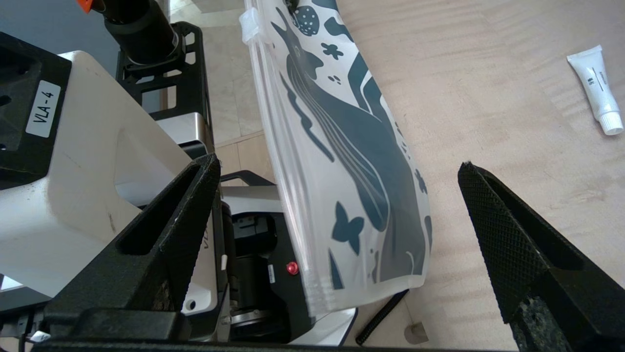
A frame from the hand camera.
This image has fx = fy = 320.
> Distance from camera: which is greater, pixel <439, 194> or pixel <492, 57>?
pixel <492, 57>
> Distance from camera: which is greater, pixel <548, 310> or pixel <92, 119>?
pixel <92, 119>
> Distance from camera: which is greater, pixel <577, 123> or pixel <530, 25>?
pixel <530, 25>
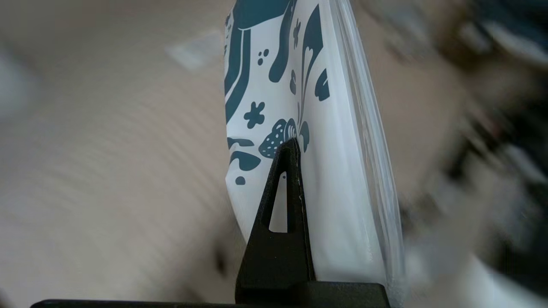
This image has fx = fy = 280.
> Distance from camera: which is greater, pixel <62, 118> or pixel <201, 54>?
pixel <201, 54>
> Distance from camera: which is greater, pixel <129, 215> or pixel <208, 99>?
pixel <208, 99>
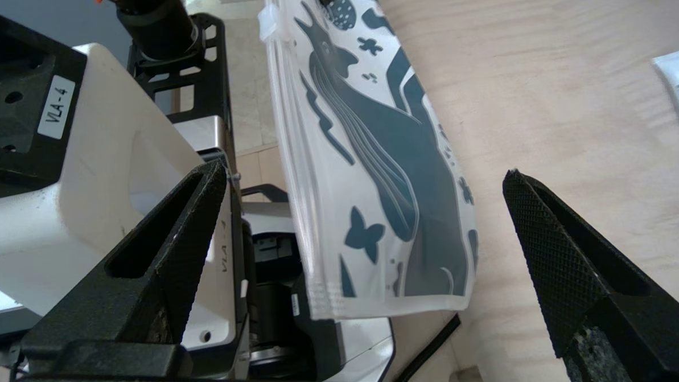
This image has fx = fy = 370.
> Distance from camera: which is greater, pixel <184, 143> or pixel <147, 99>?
pixel <184, 143>
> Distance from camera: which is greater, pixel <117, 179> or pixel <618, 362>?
pixel <117, 179>
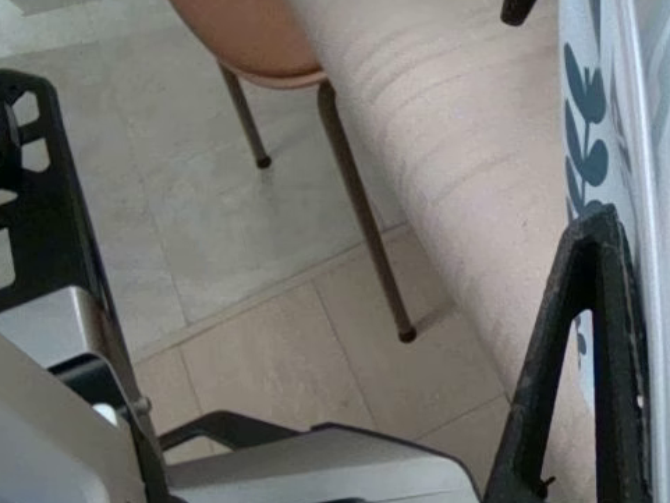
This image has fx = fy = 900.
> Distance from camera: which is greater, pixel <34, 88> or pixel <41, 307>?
pixel <34, 88>
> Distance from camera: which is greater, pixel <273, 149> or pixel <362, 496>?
pixel <273, 149>
